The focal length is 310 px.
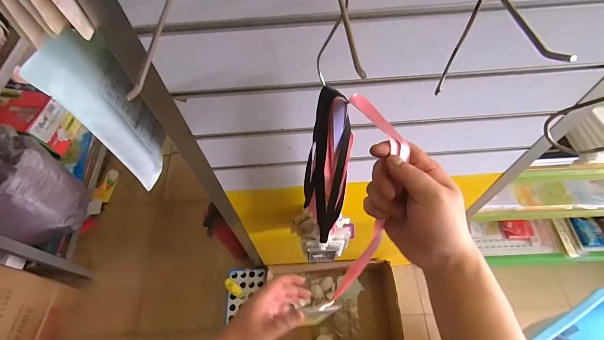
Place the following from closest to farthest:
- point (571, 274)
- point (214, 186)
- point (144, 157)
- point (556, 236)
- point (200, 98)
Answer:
point (200, 98), point (144, 157), point (214, 186), point (556, 236), point (571, 274)

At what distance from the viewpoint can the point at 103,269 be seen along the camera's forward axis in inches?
59.40

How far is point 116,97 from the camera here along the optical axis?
0.488m

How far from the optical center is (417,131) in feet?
2.444

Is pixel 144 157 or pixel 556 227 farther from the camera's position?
pixel 556 227

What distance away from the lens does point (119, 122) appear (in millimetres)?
498

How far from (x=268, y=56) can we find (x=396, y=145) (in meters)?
0.235

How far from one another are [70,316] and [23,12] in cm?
152.1

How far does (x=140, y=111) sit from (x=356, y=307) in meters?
1.141

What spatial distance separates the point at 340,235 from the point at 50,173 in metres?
1.274

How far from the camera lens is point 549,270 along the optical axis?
1.453 metres

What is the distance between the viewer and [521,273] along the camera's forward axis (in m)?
1.448

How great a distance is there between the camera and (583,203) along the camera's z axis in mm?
1010

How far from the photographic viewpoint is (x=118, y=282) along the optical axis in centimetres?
149.2

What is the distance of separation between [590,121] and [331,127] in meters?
0.739

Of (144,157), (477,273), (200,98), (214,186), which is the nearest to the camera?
(477,273)

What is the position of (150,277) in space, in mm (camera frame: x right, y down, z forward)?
(-731, 517, 1502)

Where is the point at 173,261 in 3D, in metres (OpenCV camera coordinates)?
(-0.628, 0.449, 1.526)

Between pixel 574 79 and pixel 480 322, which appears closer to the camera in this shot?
pixel 480 322

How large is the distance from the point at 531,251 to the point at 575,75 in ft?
3.445

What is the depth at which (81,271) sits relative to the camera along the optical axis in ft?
4.807

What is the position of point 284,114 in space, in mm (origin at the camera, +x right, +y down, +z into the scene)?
(-28, -92, 514)

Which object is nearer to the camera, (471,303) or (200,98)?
(471,303)
